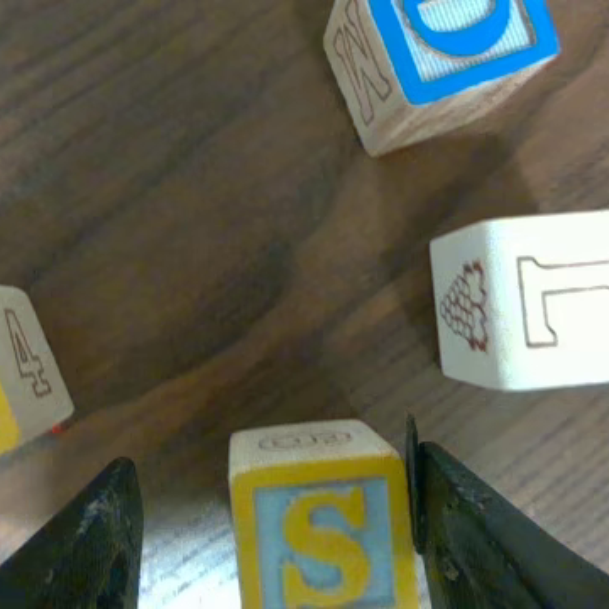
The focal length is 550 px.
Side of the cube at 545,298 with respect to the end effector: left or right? right
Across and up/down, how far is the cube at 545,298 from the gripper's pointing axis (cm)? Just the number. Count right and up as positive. [4.9, 3.2]
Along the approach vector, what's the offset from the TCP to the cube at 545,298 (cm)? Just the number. 1.6
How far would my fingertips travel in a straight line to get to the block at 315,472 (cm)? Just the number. 1.1
